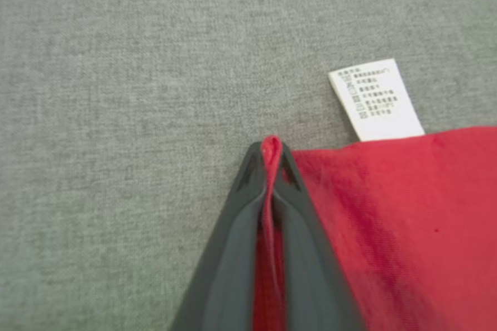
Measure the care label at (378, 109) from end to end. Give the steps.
Physical size ≈ 2.9 cm
Opposite edges: (359, 64), (391, 138)
Size in pixels = √((391 − 359)² + (138 − 64)²) = 81 px
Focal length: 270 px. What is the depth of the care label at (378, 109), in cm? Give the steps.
Depth = focal length × physical size ÷ size in pixels = 270 × 2.9 ÷ 81 = 9.7 cm
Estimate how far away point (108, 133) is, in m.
0.09
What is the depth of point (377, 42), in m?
0.10
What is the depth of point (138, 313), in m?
0.08
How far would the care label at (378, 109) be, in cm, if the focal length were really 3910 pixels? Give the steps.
Depth = focal length × physical size ÷ size in pixels = 3910 × 2.9 ÷ 81 = 140.0 cm
